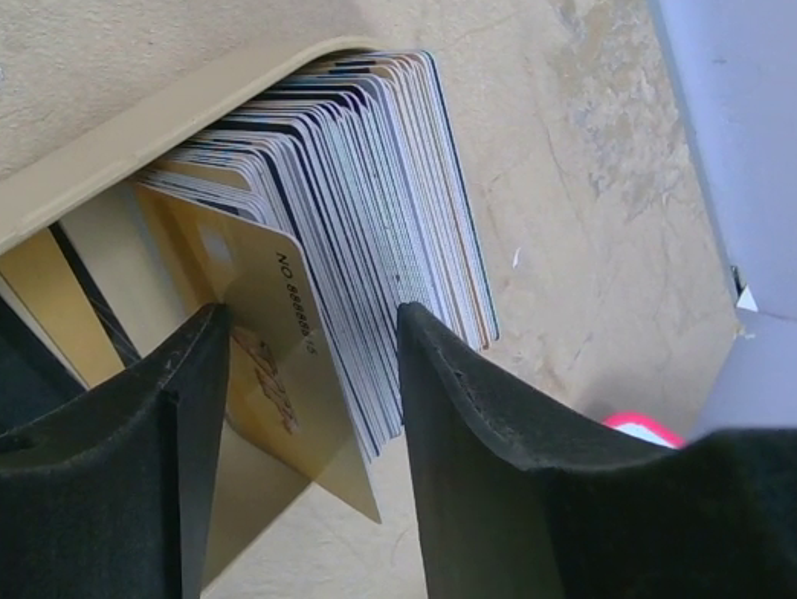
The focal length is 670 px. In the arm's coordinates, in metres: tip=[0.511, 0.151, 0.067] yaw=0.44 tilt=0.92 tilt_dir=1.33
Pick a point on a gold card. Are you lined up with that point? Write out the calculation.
Gold card: pixel (232, 259)
Where the gripper would land if lowered vertically: (312, 313)
Gap right in the picture ≈ -0.014 m
Gap up in the picture ≈ 0.012 m
Picture right, in the arm's axes = (cos(yaw), sin(yaw)) = (cos(0.44), sin(0.44)) = (0.905, 0.426)
Picture up, in the arm's axes = (-sin(yaw), cos(yaw)) = (-0.426, 0.905)
Move = gap right × picture right + gap up × picture up = -0.014 × (0.905, 0.426) + 0.012 × (-0.426, 0.905) = (-0.018, 0.005) m
New position = tip + move = (0.511, 0.151) + (-0.018, 0.005) = (0.493, 0.156) m
Length of the move = √((-0.018)² + 0.005²) = 0.019 m
Lined up (within 0.02 m)? 0.019 < 0.02, so yes
